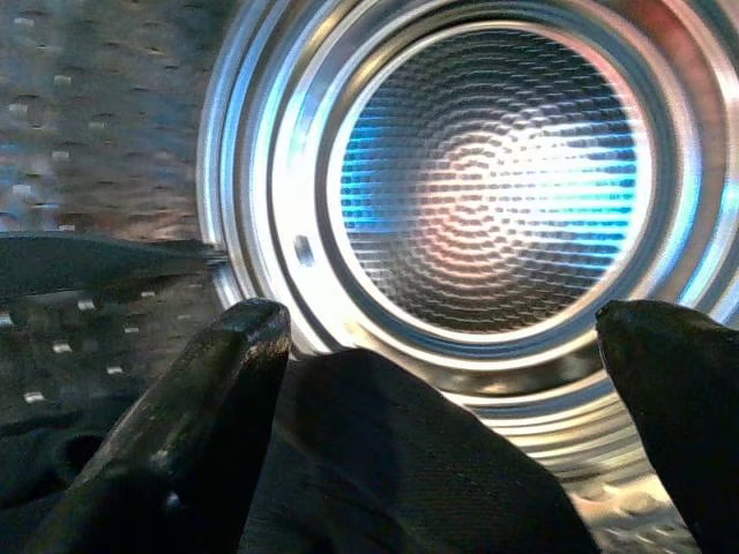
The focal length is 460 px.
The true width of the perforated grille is 0.301 m.
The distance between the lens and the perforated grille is 0.458 m.
